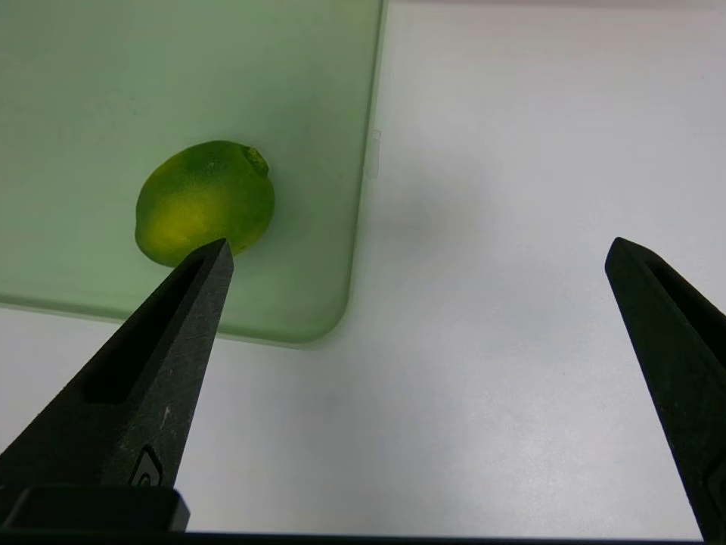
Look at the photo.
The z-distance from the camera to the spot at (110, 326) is 33.4cm.
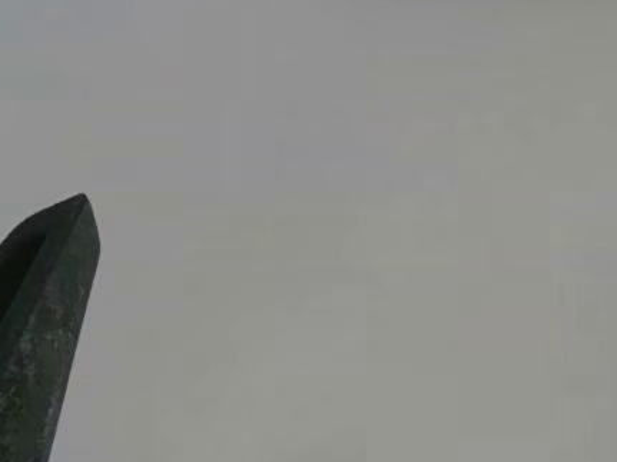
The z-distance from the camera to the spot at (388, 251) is 32.0cm.
